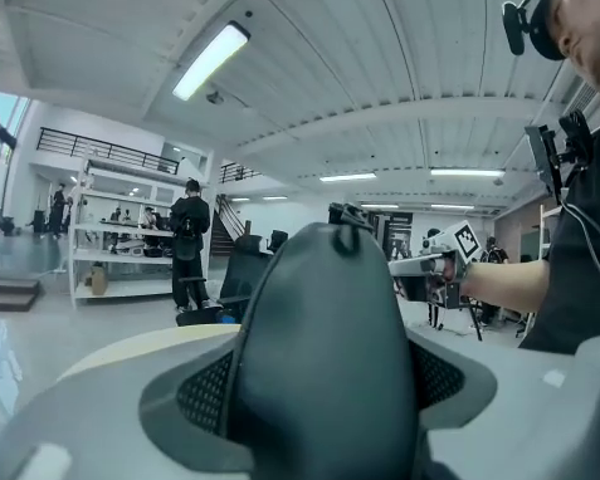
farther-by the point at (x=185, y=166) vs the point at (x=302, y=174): 238 centimeters
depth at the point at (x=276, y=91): 199 centimeters
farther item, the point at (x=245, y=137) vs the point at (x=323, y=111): the point at (x=245, y=137)
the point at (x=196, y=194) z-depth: 247 centimeters
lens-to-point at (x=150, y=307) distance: 229 centimeters
